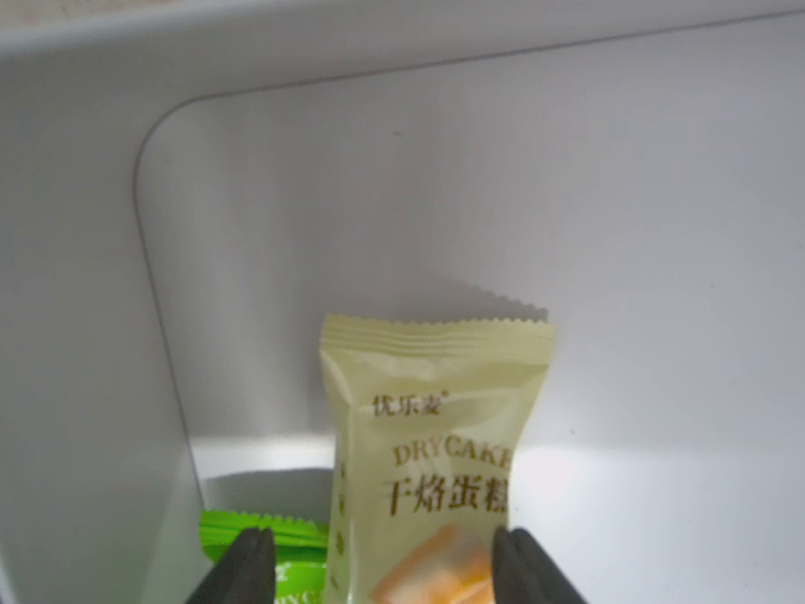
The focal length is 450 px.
**If the green packet located at (299, 537) drifted to the left in the image, would it gain clearance from the pale yellow packet located at (433, 390)?**
yes

**If someone who confuses left with right were asked to point at the object on the right here, which would they point at, the green packet located at (299, 537) or the pale yellow packet located at (433, 390)?**
the green packet

**If this photo were flipped upside down, would the green packet located at (299, 537) appear below the pale yellow packet located at (433, 390)?**
no

**A horizontal line sweeps up the photo from the bottom edge. Which of the green packet located at (299, 537) or the pale yellow packet located at (433, 390) does it touch first?**
the green packet

